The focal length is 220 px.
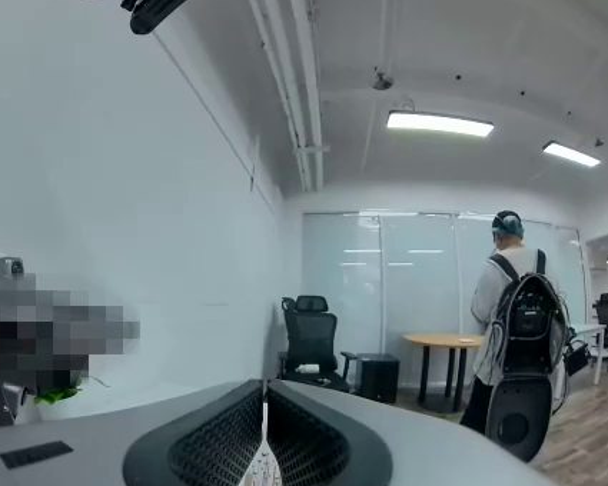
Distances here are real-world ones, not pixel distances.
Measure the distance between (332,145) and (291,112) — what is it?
1538 millimetres

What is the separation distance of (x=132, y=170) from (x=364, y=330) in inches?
105.02

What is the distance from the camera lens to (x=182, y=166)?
0.875 meters

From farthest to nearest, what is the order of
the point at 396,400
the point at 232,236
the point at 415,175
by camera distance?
the point at 415,175 → the point at 396,400 → the point at 232,236

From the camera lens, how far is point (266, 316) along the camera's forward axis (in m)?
2.023

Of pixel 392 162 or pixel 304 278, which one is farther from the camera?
pixel 392 162

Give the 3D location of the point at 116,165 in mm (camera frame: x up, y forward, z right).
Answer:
(271, 531, -579)

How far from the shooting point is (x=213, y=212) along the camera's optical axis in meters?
1.146

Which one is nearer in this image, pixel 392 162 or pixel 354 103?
pixel 354 103

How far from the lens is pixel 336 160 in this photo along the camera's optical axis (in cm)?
308.8

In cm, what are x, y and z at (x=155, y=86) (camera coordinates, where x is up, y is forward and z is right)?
(66.7, 67.8, -57.3)

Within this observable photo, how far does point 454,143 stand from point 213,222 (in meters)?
3.426

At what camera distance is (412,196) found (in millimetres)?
2868

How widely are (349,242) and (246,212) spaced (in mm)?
1577

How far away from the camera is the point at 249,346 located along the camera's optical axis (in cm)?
153.6

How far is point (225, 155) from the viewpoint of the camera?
1296 mm

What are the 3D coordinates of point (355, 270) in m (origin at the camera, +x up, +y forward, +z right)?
(-0.341, 2.701, 0.650)

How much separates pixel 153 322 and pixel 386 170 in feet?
10.476

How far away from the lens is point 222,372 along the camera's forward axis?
109.2cm

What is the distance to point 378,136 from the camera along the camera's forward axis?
2.905 meters

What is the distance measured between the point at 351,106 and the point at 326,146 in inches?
33.05

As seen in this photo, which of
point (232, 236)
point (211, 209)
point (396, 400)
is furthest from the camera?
point (396, 400)

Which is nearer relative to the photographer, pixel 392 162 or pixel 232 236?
pixel 232 236
